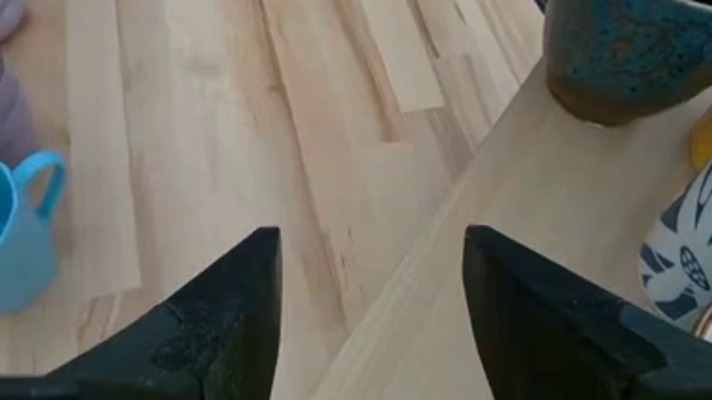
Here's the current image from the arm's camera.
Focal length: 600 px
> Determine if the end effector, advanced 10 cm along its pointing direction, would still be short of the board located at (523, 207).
Yes.
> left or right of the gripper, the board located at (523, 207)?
right
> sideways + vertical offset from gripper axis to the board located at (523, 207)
9.7 cm to the right, 9.0 cm down.
